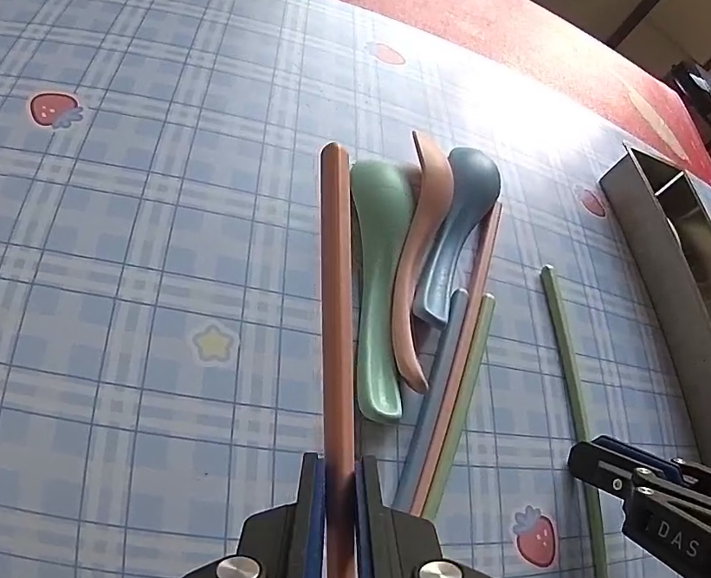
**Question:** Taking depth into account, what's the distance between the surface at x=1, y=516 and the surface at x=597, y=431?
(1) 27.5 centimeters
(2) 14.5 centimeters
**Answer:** 1

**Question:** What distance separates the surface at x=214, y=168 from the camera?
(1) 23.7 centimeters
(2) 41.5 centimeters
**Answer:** 1

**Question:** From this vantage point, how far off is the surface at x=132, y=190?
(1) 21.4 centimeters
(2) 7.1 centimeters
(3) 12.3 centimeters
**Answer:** 1

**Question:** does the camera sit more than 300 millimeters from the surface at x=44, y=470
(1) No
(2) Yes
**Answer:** 1

